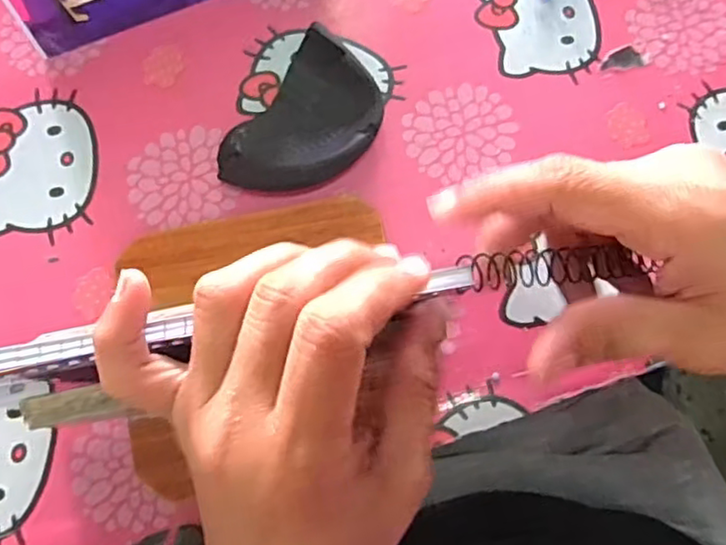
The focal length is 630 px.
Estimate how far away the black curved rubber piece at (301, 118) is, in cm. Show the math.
Edges: (339, 38), (227, 184)
Physical span: about 10.5 cm
Apparent span = sqrt((339 - 227)^2 + (184 - 38)^2) = 184 px
Distance from the camera = focal length * physical span / apparent span = 630 * 10.5 / 184 = 36.0 cm
